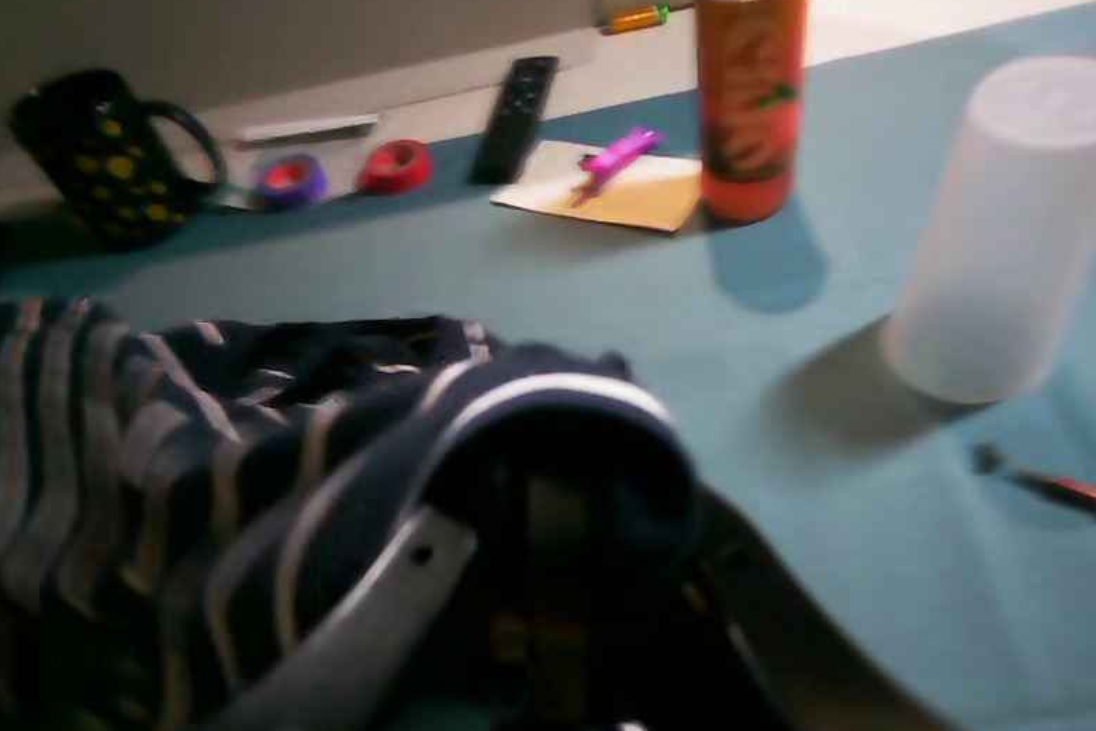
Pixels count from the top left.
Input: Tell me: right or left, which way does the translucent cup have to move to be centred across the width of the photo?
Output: left
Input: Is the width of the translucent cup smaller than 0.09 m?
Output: yep
